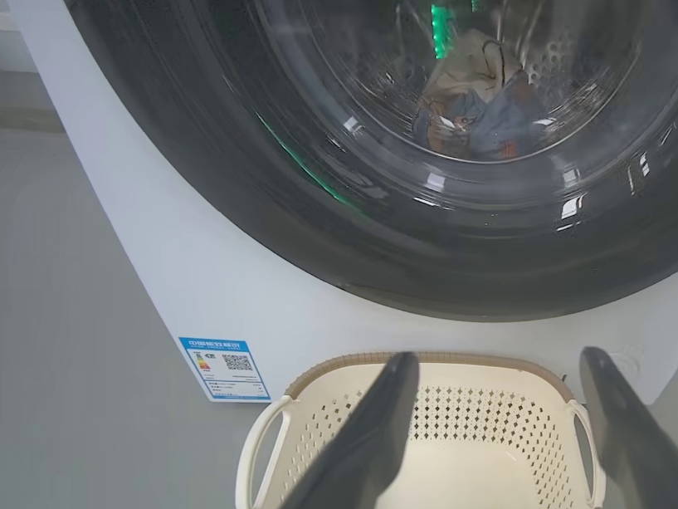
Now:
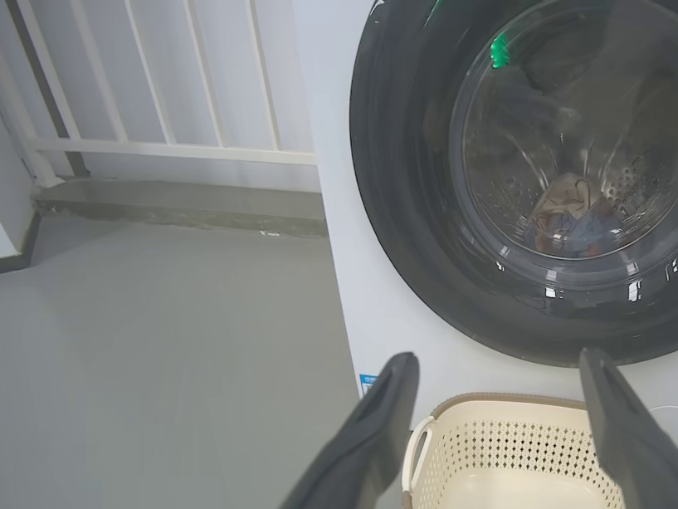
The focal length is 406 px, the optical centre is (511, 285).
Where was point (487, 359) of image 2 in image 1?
[369, 310]
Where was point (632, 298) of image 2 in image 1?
[569, 222]
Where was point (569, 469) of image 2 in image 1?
[488, 434]
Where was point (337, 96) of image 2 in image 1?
out of view
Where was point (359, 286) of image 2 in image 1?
[141, 209]
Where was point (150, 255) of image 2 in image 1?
out of view
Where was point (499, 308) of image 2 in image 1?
[373, 239]
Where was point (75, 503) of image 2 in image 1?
out of view
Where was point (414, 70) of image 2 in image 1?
out of view
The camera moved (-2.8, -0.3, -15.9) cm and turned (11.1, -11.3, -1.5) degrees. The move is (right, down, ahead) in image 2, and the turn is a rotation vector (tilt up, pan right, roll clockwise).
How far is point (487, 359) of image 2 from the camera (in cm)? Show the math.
Same point in image 1: (369, 310)
Lens distortion: small
With the camera's turn undone = (369, 310) rotated by (-11.1, 11.3, 1.5) degrees = (450, 385)
Parallax in x = 450 - 487 = -37 px
Pixels from centre = 450 - 511 = -61 px
Depth = (focal length * move right - pixels from centre * move ahead) / parallax = (406 * (-2.8) - (-61) * (-15.9)) / (-37) = (-1136.8 - 969.9) / (-37) = -2106.7 / (-37) = 56.9 cm
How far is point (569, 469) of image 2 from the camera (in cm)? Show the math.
Same point in image 1: (488, 434)
Lens distortion: small
With the camera's turn undone = (488, 434) rotated by (-11.1, 11.3, 1.5) degrees = (565, 534)
Parallax in y = 534 - 469 = 65 px
Pixels from centre = 534 - 285 = 249 px
Depth = (focal length * move down - pixels from centre * move ahead) / parallax = (406 * (-0.3) - 249 * (-15.9)) / 65 = (-121.8 - (-3959.1)) / 65 = 3837.3 / 65 = 59.0 cm
